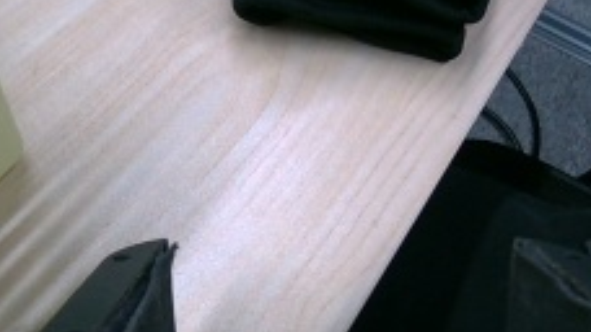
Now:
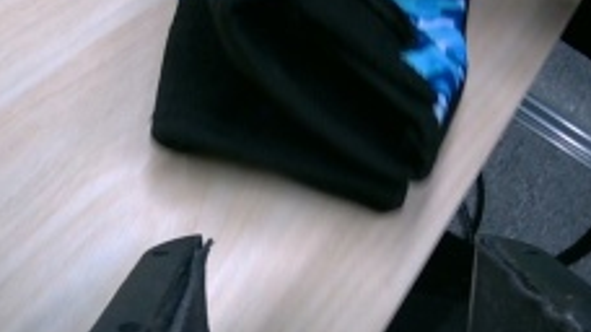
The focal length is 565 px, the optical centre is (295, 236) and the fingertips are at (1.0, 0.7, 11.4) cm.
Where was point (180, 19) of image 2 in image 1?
out of view
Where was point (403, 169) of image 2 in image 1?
[459, 13]
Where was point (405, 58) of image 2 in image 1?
out of view
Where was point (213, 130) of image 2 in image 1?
out of view
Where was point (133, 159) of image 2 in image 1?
[219, 30]
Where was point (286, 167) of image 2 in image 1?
[353, 24]
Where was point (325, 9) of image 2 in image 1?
out of view
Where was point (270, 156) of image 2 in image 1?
[338, 13]
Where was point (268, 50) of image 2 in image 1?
out of view
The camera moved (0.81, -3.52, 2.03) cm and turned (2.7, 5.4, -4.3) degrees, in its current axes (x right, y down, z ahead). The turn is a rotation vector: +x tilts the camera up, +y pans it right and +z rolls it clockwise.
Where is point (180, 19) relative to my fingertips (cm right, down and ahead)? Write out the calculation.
In image 1: out of view, so can't triangulate
Depth by eye ≈ 15.6 cm
Right of the camera = (x - centre x) · depth / focal length = (180 - 295) · 15.6 / 565 = -3.2 cm
Down from the camera = (y - centre y) · depth / focal length = (19 - 236) · 15.6 / 565 = -6.0 cm
Offset = (right, down, depth) - fingertips = (-3.2, -6.0, 15.6) - (1.0, 0.7, 11.4) = (-4.2, -6.7, 4.2) cm
If I closed now, would that point be between the fingertips? no
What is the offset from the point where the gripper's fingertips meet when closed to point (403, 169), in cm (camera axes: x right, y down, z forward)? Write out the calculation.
In image 1: (459, 13)
Lens distortion: small
Corrected for the turn = (459, 13) rotated by (-2.7, -5.4, 4.3) degrees = (415, 58)
Disparity in y = 58 - 169 = -111 px
Pixels from centre = 58 - 236 = -178 px
Depth = (focal length · move down - pixels from centre · move ahead) / disparity = (565 · (-3.52) - (-178) · 2.03) / (-111) = (-1988.8 - (-361.34)) / (-111) = -1627.46 / (-111) = 14.7 cm
Right of the camera = (x - centre x) · depth / focal length = (403 - 295) · 14.7 / 565 = 2.8 cm
Down from the camera = (y - centre y) · depth / focal length = (169 - 236) · 14.7 / 565 = -1.7 cm
Offset = (right, down, depth) - fingertips = (2.8, -1.7, 14.7) - (1.0, 0.7, 11.4) = (1.8, -2.4, 3.3) cm
If I closed now, would that point be between the fingertips? no
